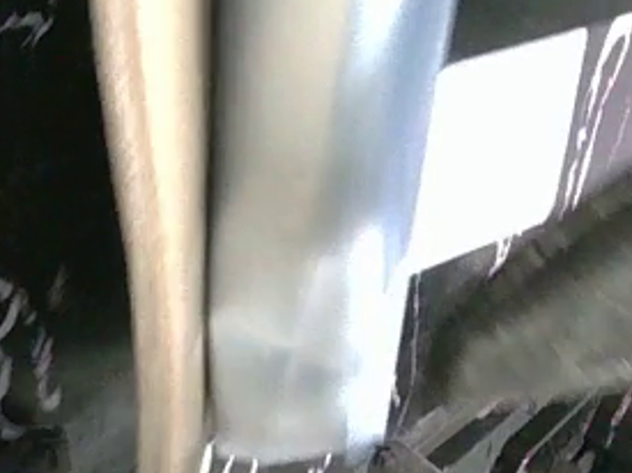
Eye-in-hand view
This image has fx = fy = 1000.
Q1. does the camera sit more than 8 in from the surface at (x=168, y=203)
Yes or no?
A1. no

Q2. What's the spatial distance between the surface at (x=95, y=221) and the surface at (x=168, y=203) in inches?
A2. 1.6 in

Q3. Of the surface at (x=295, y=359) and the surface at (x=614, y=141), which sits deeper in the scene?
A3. the surface at (x=614, y=141)

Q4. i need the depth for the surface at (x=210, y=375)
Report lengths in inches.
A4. 4.8 in

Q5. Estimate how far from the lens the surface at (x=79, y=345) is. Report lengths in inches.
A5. 5.7 in

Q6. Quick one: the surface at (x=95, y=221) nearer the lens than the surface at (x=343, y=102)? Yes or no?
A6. no

